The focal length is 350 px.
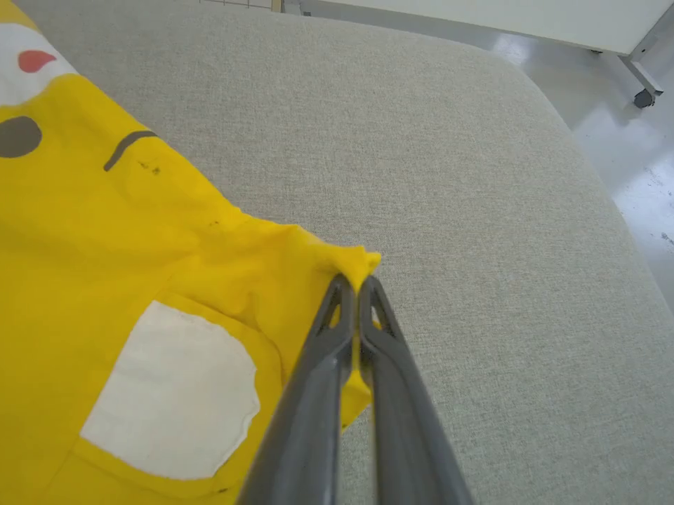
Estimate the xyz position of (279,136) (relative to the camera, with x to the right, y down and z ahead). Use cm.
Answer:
(-3.8, -7.7, 22.8)

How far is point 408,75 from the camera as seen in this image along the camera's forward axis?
0.998 feet

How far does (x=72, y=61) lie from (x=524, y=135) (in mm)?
355

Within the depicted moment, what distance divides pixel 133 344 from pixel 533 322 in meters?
0.215

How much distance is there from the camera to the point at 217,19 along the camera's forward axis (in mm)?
293

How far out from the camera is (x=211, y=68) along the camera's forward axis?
0.823 feet

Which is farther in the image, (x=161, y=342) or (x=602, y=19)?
(x=602, y=19)

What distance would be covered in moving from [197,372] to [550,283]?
216 millimetres

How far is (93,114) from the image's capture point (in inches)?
7.40

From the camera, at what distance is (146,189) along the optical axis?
7.04 inches

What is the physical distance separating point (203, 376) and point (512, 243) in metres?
0.205

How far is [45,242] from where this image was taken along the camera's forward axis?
15.9 centimetres

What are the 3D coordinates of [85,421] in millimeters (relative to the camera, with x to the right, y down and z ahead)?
(-102, 69, 138)

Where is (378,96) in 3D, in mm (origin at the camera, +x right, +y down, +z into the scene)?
(33, -125, 275)

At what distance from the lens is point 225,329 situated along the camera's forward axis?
0.163 meters

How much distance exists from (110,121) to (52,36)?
127 mm

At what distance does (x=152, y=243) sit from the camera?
0.557ft

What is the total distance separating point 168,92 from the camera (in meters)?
0.228

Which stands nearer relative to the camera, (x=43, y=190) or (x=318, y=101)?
(x=43, y=190)

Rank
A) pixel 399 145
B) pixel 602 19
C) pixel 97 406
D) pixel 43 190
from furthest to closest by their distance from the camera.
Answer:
pixel 602 19, pixel 399 145, pixel 43 190, pixel 97 406

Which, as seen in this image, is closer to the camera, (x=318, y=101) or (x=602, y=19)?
(x=318, y=101)

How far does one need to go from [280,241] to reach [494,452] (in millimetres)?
145

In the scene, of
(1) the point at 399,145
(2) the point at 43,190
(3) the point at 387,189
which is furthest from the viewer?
(1) the point at 399,145
